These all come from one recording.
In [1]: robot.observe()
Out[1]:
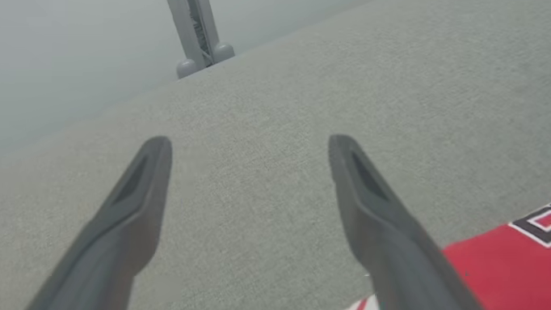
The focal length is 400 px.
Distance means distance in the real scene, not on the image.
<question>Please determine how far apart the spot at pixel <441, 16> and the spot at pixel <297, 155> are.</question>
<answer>Best guess: 25.0 centimeters.</answer>
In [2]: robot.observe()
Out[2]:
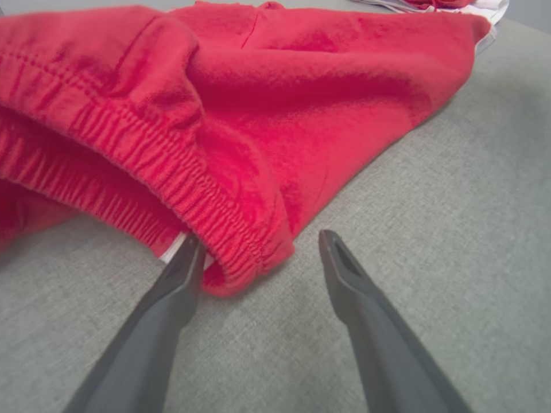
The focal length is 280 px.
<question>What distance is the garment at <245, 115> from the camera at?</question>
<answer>It's about 13.9 centimeters away.</answer>
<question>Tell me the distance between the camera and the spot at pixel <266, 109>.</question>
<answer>14.2 centimeters.</answer>
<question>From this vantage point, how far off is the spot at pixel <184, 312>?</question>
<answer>That's 7.8 centimeters.</answer>
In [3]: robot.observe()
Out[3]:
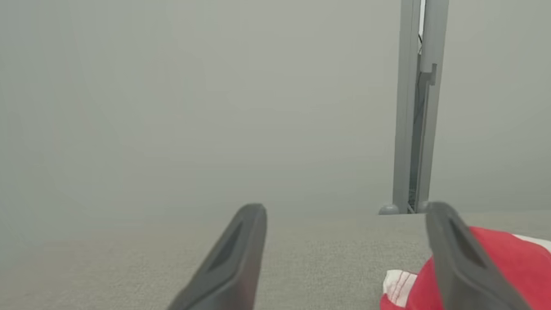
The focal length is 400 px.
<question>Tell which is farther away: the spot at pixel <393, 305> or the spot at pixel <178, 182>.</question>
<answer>Farther: the spot at pixel <178, 182></answer>
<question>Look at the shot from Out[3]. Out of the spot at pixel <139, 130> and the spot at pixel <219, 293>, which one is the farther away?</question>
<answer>I think the spot at pixel <139, 130>.</answer>
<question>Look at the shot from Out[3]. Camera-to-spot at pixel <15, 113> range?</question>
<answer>75.5 centimeters.</answer>
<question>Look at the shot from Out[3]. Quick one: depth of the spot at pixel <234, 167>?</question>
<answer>The camera is 73.7 centimeters from the spot at pixel <234, 167>.</answer>
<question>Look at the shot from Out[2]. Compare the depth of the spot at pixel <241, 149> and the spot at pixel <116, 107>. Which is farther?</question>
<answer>The spot at pixel <241, 149> is the more distant one.</answer>
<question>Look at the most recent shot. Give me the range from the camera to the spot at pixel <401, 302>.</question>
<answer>Somewhere near 27.0 centimeters.</answer>
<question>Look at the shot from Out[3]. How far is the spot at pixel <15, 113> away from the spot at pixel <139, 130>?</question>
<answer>Somewhere around 20.5 centimeters.</answer>
